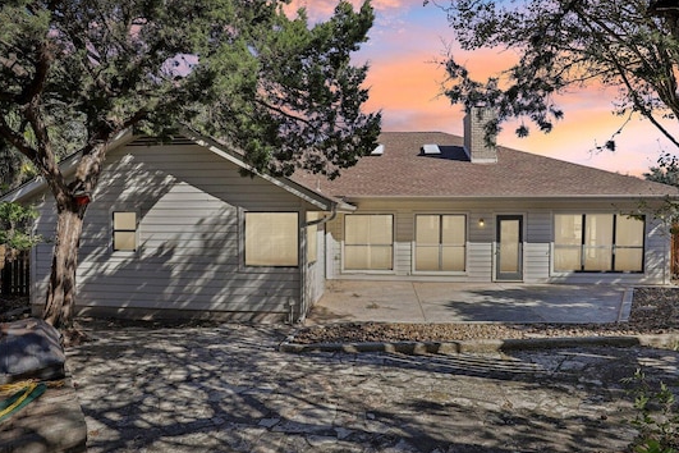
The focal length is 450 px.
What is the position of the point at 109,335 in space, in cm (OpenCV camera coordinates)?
(-471, 224, 929)

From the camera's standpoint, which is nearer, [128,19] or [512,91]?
[512,91]

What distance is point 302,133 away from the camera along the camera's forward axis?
28.9 feet

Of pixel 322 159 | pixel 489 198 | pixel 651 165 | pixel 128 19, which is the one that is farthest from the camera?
pixel 489 198

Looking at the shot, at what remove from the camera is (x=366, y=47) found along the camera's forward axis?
318 inches

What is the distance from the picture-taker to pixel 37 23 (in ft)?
20.6

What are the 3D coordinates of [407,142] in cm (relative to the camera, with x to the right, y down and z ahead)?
(301, -370, 1953)

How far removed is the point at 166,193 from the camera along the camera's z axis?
35.3 ft

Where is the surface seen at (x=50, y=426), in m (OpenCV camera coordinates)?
(-2.15, 1.49, 3.39)

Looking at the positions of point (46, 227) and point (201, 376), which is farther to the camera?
point (46, 227)

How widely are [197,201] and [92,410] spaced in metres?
5.91

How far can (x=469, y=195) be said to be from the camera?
14.0 metres

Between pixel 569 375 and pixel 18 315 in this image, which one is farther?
pixel 18 315

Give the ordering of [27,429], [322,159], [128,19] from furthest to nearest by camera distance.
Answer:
[322,159]
[128,19]
[27,429]

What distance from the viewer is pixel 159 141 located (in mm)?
10290

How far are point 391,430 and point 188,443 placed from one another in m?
2.10

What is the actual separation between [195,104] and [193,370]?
15.6ft

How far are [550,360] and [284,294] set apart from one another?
18.4 ft

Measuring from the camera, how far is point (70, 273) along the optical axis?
9002 millimetres

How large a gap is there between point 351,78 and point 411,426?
225 inches

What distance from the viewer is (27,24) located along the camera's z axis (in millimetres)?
6231

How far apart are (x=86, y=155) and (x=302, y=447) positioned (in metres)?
7.61

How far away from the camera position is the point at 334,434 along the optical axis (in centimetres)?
473
